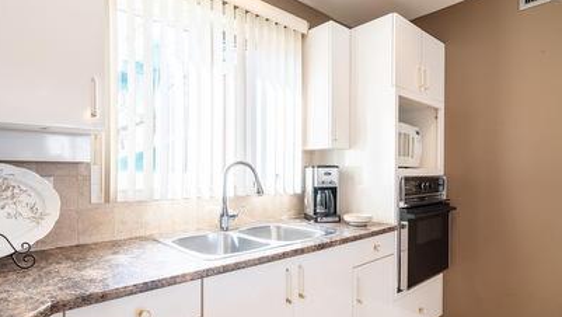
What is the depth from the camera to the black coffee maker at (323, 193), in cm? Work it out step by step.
Edge pixels: (321, 165), (321, 222)
Physical size across the view ≈ 37.5 cm
Size in the image = 222 - 165 = 57 px
Focal length ≈ 320 px
Depth = focal length * physical size / size in the image = 320 * 37.5 / 57 = 210.5 cm
